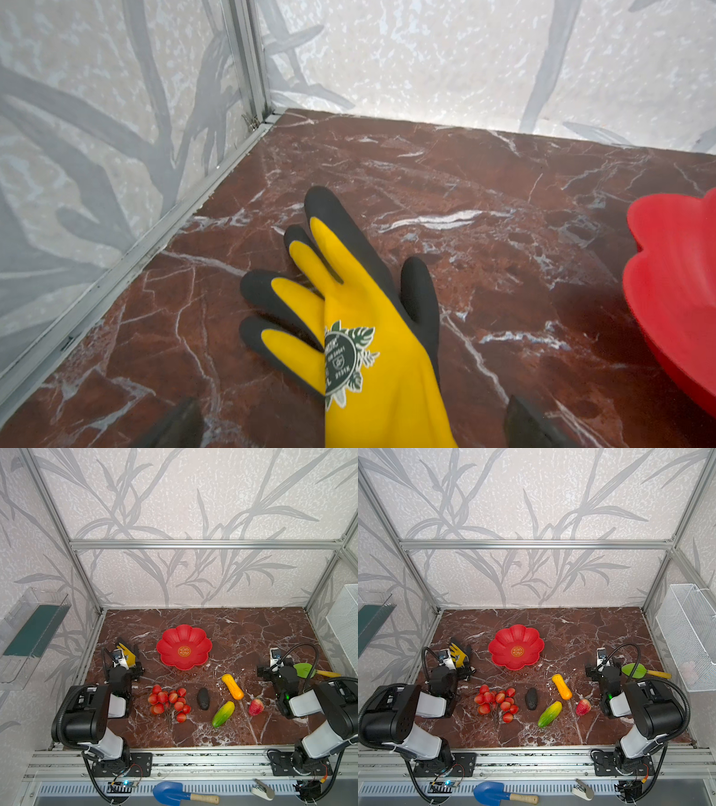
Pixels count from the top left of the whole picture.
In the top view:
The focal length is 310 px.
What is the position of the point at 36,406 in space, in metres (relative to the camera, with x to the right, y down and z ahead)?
(-0.175, 0.093, 0.161)

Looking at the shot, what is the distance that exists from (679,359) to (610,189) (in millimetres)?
232

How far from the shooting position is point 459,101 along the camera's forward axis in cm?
43.4

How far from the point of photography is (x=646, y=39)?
354mm

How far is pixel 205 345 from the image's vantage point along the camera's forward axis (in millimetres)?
189

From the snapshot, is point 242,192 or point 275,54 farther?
point 275,54

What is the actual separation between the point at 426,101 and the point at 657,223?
0.988ft

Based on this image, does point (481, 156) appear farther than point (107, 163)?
Yes

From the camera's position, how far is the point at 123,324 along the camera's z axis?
0.197 meters

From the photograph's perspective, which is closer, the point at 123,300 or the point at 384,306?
the point at 384,306

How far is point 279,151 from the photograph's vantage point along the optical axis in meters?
0.362

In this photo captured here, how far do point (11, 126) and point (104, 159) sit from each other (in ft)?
0.220

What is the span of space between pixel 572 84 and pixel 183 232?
466 millimetres

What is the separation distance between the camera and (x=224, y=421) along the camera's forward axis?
0.159m

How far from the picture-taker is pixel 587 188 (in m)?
0.318

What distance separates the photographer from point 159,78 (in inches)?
12.83

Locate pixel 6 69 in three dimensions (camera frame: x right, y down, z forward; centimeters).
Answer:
(-23.8, -9.7, 20.8)
